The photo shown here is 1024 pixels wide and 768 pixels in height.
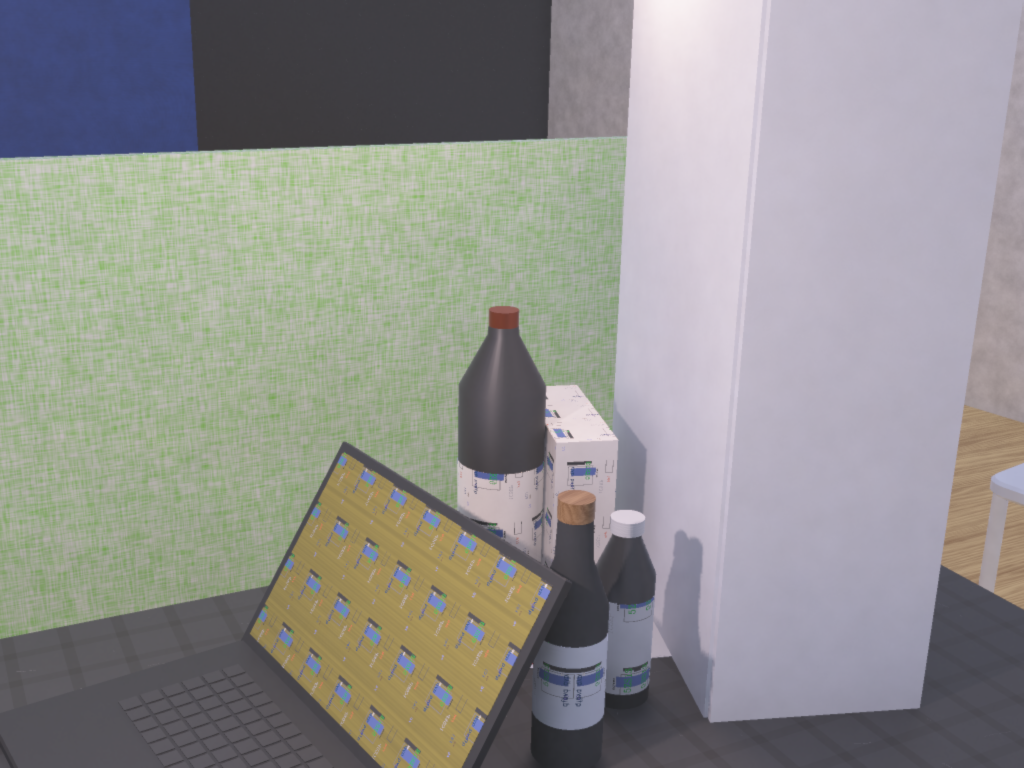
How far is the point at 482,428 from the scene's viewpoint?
3.822 feet

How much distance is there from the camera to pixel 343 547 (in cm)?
108.8

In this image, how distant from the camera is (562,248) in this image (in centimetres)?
171.8

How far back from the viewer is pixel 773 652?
1036 millimetres

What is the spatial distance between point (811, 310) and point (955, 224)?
0.429 feet

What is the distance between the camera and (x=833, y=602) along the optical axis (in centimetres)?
103.0

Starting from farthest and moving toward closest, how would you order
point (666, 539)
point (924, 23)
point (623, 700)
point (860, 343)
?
1. point (666, 539)
2. point (623, 700)
3. point (860, 343)
4. point (924, 23)

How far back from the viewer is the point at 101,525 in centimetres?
152.4

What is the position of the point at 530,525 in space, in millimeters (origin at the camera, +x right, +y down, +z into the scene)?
(19, 143, 1207)

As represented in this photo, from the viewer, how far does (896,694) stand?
1070 mm

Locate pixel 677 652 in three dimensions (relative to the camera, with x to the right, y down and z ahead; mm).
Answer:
(157, 255, 1133)

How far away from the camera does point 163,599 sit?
159.1 cm

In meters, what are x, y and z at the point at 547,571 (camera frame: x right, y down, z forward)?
(0.027, 0.142, 0.903)

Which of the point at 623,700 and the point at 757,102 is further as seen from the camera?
the point at 623,700

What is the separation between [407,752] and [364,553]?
0.644 feet

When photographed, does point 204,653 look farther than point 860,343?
Yes

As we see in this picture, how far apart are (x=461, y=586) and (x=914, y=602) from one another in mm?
401

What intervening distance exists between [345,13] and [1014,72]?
2.502 meters

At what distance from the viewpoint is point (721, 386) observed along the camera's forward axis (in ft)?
3.232

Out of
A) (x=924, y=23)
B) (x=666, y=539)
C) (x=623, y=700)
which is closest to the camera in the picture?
(x=924, y=23)

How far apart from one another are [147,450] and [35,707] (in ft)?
1.755

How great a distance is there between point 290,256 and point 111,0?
8.921 ft

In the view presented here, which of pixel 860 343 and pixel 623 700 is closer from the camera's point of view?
pixel 860 343
